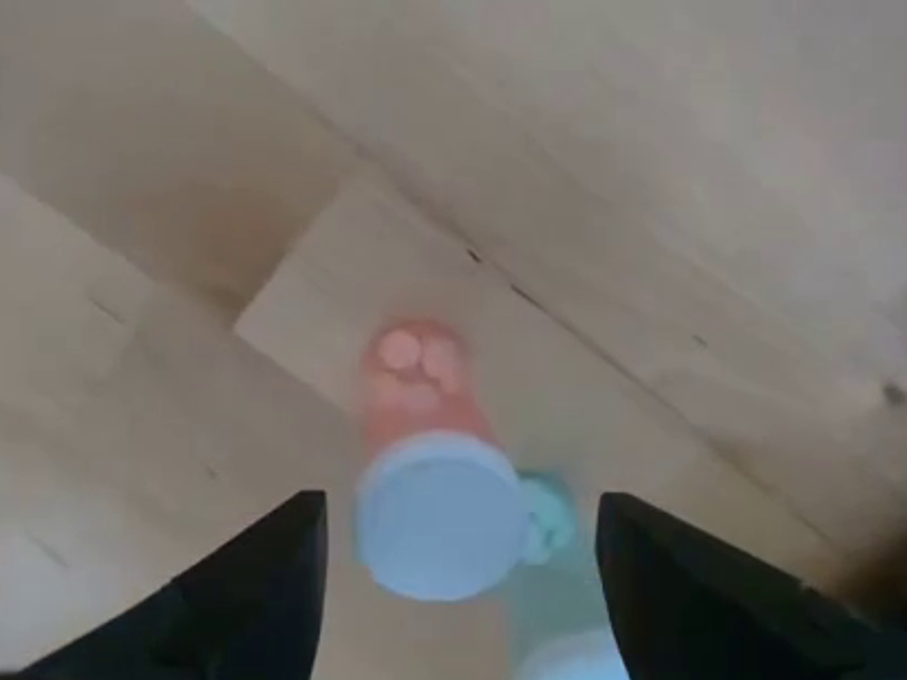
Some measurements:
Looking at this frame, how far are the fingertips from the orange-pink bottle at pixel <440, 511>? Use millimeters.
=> It's 7 millimeters.
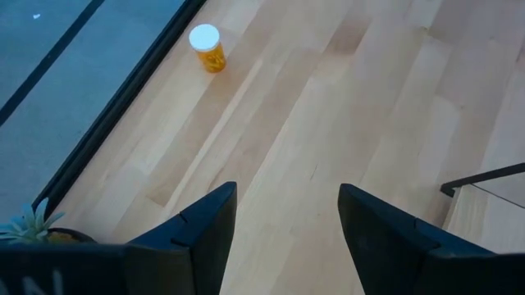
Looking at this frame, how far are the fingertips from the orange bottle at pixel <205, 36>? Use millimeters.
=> It's 352 millimeters.
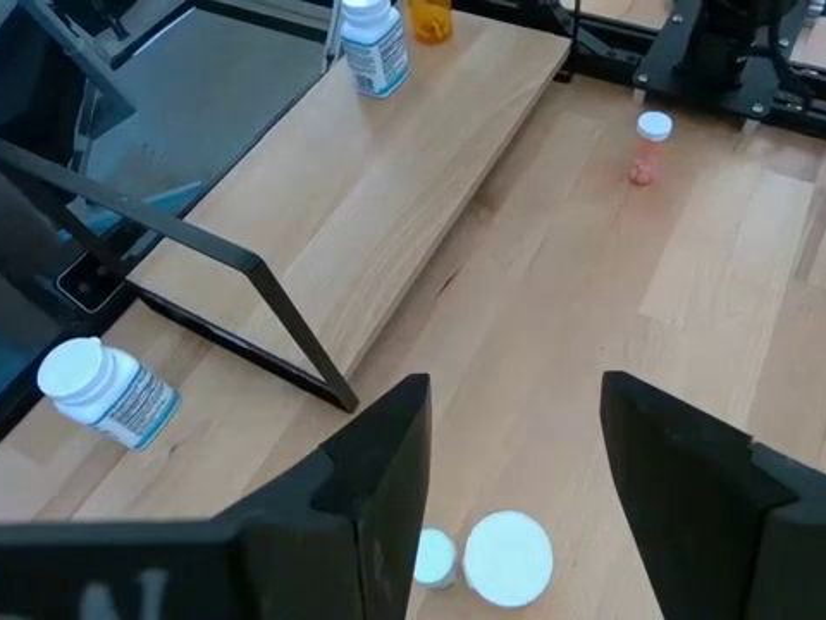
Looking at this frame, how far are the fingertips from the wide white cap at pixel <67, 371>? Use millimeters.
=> It's 343 millimeters.
